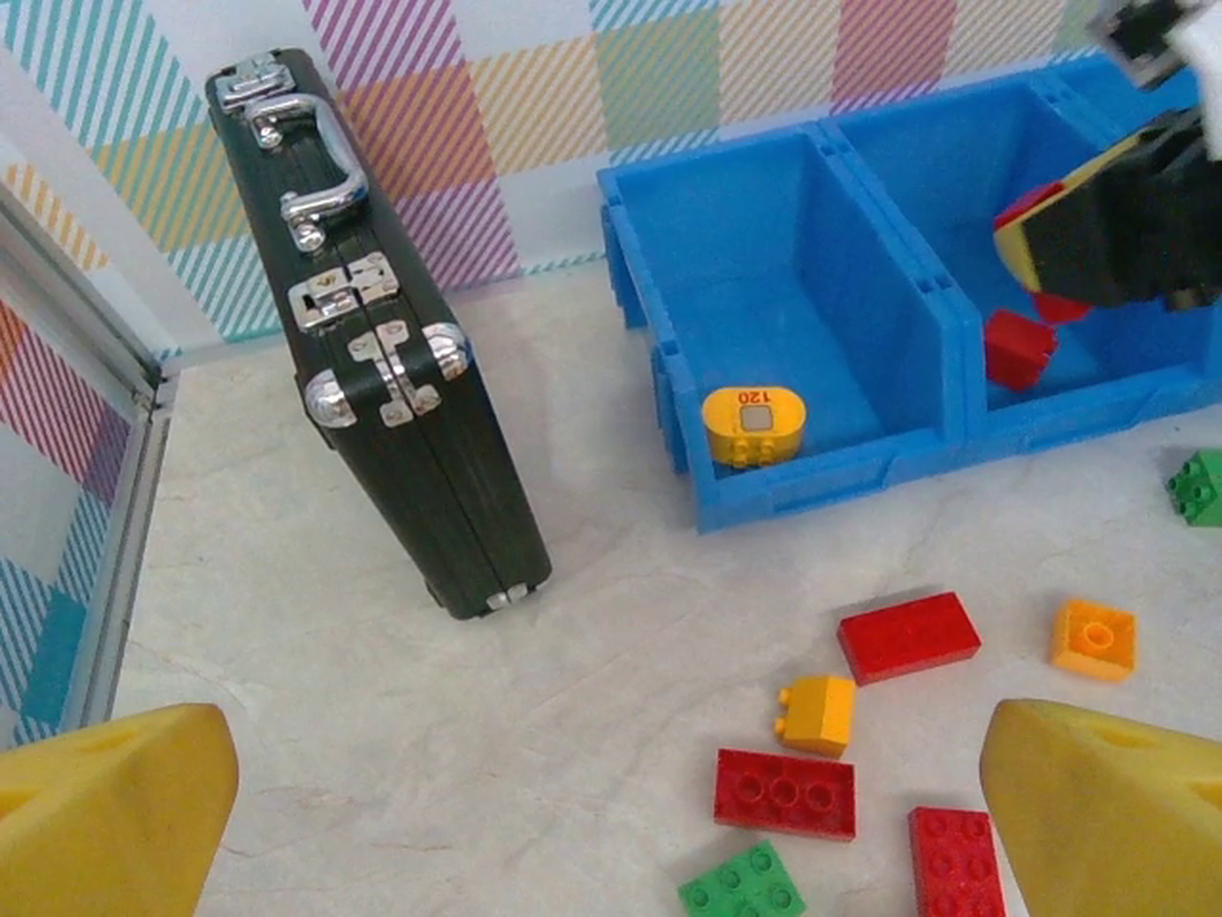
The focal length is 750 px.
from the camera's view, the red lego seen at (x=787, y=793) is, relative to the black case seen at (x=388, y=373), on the right.
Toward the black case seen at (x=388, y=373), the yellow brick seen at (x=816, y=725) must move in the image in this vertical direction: up.
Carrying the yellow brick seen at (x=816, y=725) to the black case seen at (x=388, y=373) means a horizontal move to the left in the frame.
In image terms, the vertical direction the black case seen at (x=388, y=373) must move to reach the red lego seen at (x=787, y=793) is down.
